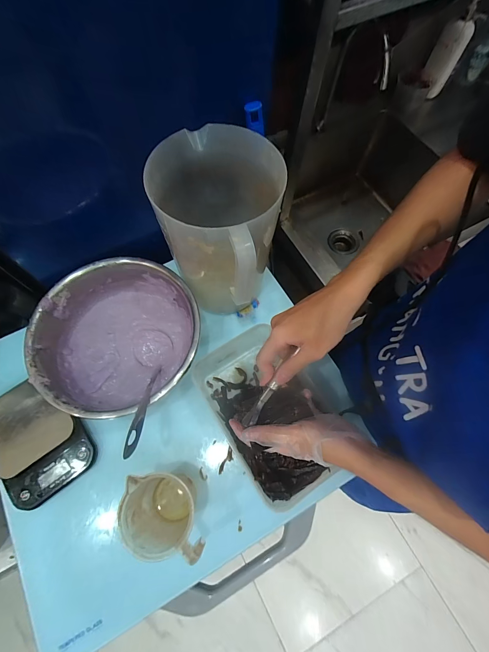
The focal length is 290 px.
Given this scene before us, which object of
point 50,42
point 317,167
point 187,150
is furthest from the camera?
point 317,167

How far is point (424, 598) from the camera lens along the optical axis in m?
1.052

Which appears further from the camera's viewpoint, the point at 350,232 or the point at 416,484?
the point at 350,232

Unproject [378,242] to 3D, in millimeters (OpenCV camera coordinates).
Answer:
(153, -95, 341)

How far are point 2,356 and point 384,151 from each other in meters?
1.274

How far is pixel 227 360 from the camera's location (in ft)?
1.751

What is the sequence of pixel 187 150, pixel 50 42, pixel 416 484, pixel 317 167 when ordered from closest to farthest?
pixel 416 484
pixel 187 150
pixel 50 42
pixel 317 167

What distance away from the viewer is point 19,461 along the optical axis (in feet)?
1.440

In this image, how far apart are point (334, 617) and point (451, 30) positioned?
1.843m

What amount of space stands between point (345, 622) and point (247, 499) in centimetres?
99.2

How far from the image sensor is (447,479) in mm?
279

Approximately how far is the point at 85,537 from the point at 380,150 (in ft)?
4.395

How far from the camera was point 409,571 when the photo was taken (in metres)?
1.068

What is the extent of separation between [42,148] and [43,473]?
2.173 feet

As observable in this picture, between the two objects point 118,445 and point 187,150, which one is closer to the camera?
point 187,150

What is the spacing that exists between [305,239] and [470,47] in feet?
2.592

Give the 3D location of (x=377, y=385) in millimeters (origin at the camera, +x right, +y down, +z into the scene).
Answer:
(163, 74, 361)

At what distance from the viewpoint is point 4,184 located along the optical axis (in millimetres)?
635

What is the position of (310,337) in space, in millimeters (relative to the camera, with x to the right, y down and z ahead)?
(74, 14, 331)

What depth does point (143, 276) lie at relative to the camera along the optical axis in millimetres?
527

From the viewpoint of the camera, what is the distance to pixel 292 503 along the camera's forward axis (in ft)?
1.342

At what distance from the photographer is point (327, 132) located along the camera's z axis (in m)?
0.925

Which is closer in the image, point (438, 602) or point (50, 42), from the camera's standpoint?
point (50, 42)
